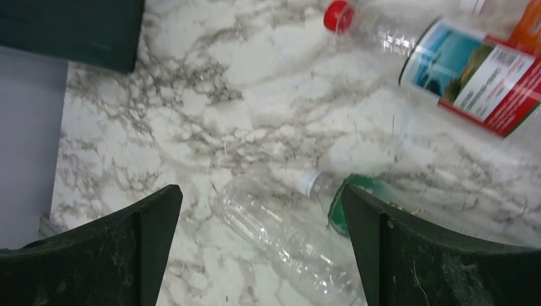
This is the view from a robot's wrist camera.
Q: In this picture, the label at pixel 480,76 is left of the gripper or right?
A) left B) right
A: B) right
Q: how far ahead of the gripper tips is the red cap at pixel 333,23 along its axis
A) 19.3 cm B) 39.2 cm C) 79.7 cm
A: A) 19.3 cm
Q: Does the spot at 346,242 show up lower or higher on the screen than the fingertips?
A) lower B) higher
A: A) lower
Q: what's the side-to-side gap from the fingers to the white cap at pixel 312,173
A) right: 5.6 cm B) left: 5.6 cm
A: A) right: 5.6 cm
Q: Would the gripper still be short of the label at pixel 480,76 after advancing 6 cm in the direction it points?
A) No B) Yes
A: B) Yes
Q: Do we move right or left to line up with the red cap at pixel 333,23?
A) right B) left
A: A) right
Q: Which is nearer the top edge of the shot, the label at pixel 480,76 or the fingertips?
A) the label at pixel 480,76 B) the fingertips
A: A) the label at pixel 480,76
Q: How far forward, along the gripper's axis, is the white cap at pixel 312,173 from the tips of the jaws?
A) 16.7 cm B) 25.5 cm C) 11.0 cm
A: C) 11.0 cm
